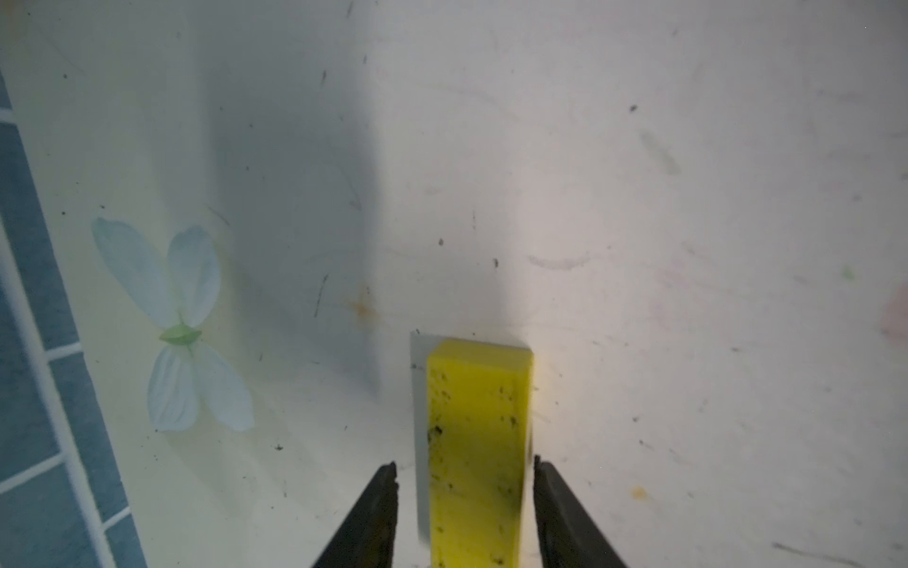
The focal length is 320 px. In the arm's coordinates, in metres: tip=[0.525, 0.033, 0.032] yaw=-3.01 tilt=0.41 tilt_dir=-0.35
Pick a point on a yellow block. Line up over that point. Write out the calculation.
Yellow block: pixel (478, 418)
Going straight down, the gripper lands at: (460, 476)
Error right in the image ~ 0.006 m
Error up in the image ~ 0.021 m
Image right, in the arm's axes = (cos(yaw), sin(yaw)) = (cos(-3.01), sin(-3.01)) = (-0.991, -0.131)
Image up, in the arm's axes = (-sin(yaw), cos(yaw)) = (0.131, -0.991)
Move = error right * image right + error up * image up = 0.006 * (-0.991, -0.131) + 0.021 * (0.131, -0.991) = (-0.003, -0.022) m
New position = tip + move = (0.525, 0.033) + (-0.003, -0.022) = (0.522, 0.011) m
Length of the move = sqrt((-0.003)**2 + (-0.022)**2) = 0.022 m
Lined up already (within 0.02 m)? 0.022 >= 0.02, so no
